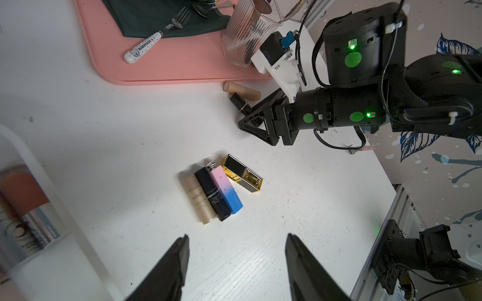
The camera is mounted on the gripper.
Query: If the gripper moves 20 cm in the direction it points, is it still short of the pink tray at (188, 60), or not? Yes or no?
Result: Yes
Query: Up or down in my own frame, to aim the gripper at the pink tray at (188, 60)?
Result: Up
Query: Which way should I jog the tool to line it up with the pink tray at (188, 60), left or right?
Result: left
